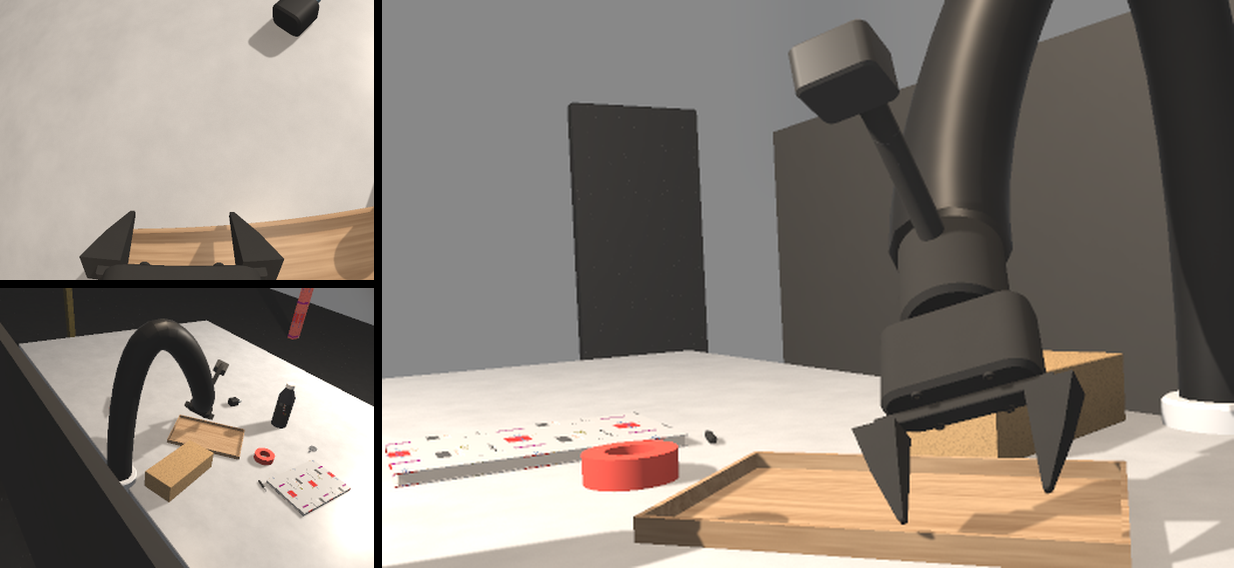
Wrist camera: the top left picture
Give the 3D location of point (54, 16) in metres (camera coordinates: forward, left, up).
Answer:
(0.311, 0.172, 0.163)

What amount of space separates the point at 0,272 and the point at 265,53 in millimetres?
337

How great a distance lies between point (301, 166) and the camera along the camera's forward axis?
18.7 centimetres

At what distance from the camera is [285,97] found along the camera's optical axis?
0.672ft

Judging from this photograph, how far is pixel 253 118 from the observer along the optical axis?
0.206 metres

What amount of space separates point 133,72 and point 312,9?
166 mm

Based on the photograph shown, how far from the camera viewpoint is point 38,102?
27.0cm

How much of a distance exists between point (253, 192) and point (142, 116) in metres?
0.109

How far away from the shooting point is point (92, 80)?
257 mm

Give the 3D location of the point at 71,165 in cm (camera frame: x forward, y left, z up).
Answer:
(23.6, 10.4, -2.3)

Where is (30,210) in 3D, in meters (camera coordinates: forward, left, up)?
(0.234, 0.151, -0.067)

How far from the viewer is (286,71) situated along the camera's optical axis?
0.211 meters

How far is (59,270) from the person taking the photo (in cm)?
20.9

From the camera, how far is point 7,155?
262mm

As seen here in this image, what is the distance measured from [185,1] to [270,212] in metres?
0.212

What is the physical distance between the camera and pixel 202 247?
18.5cm
